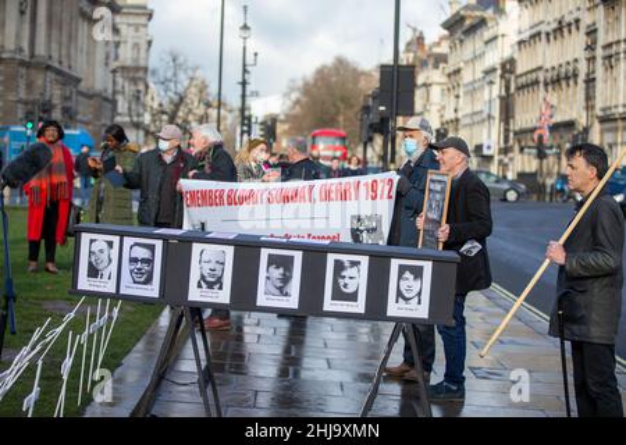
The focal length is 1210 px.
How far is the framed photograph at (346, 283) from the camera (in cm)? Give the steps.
Opposite edges: (345, 254), (346, 313)
Real size ≈ 33.7 cm
Size in pixels = √((346 - 345)² + (313 - 254)²) = 59 px
Distance = focal length · real size / size in pixels = 1210 · 33.7 / 59 = 691.1 cm
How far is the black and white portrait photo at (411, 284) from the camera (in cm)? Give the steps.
Opposite edges: (411, 265), (408, 304)
Real size ≈ 22.3 cm
Size in pixels = √((411 - 408)² + (304 - 265)²) = 39 px
Distance = focal length · real size / size in pixels = 1210 · 22.3 / 39 = 691.9 cm
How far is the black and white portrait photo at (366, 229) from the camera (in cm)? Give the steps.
Opposite edges: (350, 228), (382, 228)
Real size ≈ 26.9 cm
Size in pixels = 382 - 350 = 32 px
Distance = focal length · real size / size in pixels = 1210 · 26.9 / 32 = 1017.2 cm
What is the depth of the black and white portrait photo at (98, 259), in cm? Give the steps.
Opposite edges: (101, 239), (100, 279)
Real size ≈ 23.8 cm
Size in pixels = √((101 - 100)² + (279 - 239)²) = 40 px
Distance = focal length · real size / size in pixels = 1210 · 23.8 / 40 = 720.0 cm
